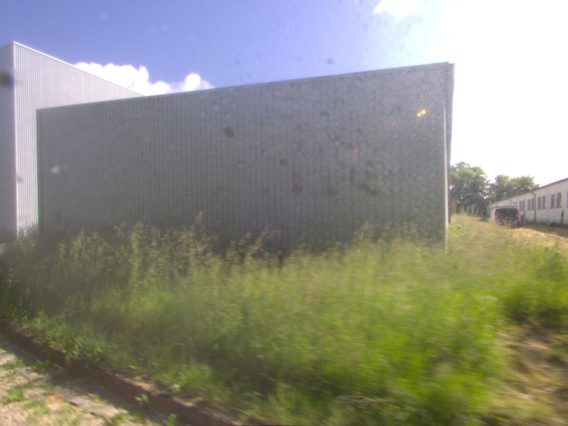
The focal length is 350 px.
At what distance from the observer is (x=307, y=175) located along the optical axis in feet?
28.7

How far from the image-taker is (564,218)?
3440cm

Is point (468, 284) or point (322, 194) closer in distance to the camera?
point (468, 284)

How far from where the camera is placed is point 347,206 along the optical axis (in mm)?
8338

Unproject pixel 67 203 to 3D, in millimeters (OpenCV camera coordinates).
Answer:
(-8080, -331, 12644)

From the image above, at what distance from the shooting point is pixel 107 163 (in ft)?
38.7

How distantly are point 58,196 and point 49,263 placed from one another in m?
7.87

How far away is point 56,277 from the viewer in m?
5.83

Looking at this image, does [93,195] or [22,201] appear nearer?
[93,195]

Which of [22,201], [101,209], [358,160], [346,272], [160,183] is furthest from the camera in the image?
[22,201]

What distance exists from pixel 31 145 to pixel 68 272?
2651 cm

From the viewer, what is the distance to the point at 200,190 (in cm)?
1014

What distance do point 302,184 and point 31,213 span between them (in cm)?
2651

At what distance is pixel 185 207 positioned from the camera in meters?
10.4

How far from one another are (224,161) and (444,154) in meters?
5.55

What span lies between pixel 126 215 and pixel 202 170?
3382 mm

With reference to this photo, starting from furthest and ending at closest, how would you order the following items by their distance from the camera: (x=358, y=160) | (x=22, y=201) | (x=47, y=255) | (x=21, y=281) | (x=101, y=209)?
(x=22, y=201), (x=101, y=209), (x=358, y=160), (x=47, y=255), (x=21, y=281)

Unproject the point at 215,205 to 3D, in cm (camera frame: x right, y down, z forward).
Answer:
(-196, -22, 993)

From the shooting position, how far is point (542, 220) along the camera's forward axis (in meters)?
40.1

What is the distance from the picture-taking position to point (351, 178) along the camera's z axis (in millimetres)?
8310

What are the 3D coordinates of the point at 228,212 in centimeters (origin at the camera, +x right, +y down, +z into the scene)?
(-156, -1, 974)

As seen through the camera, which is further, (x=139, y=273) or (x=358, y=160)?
(x=358, y=160)

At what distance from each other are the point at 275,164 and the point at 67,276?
5.41 meters
